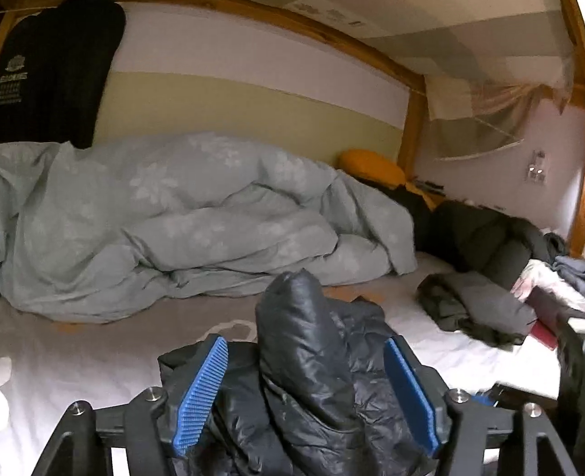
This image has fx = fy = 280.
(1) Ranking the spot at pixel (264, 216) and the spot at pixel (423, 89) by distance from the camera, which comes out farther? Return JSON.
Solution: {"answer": "spot at pixel (423, 89)"}
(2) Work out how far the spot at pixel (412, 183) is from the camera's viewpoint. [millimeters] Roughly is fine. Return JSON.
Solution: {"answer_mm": 1371}
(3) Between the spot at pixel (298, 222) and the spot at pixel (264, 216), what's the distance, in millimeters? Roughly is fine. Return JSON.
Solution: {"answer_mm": 78}
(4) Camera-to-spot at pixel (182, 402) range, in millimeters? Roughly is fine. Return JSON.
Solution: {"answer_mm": 67}
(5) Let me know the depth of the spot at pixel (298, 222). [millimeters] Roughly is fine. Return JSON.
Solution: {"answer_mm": 621}
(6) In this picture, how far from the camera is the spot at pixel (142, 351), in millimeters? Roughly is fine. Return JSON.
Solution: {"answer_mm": 340}
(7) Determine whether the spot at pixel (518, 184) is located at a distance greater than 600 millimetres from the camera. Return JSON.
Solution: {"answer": true}
